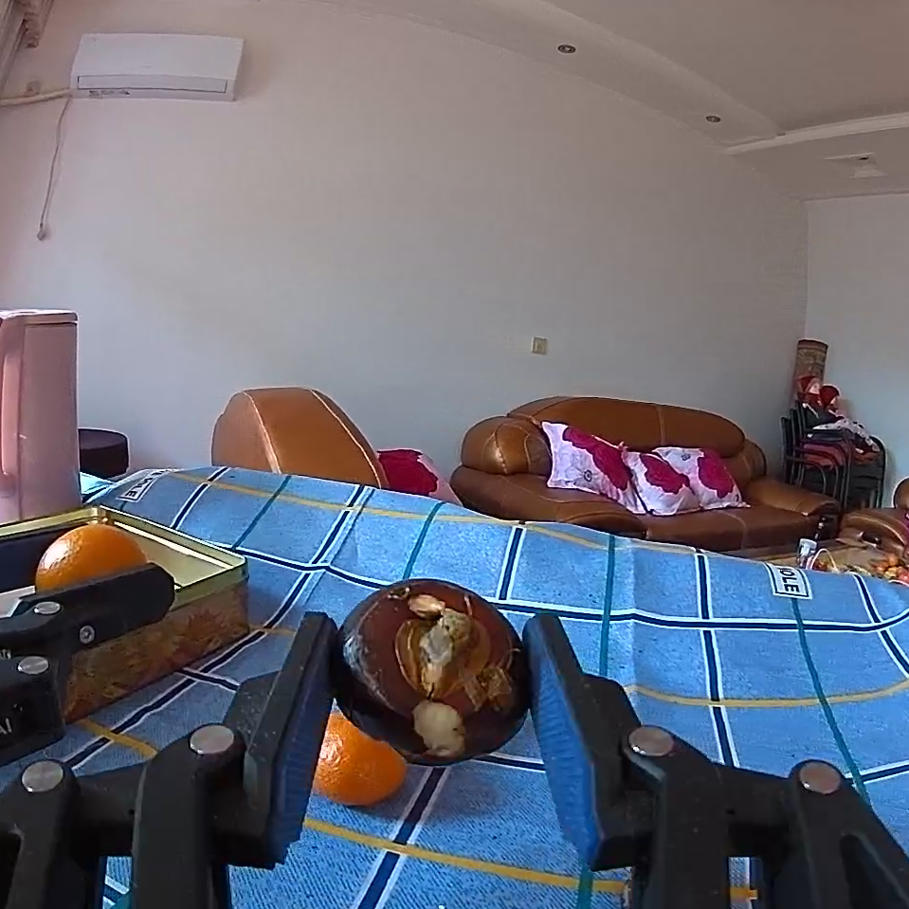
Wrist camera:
Of the pink jug and the small orange at 95,551, the one farther from the camera is the pink jug.
Measured across, the bumpy dark brown fruit comes to 4 centimeters.
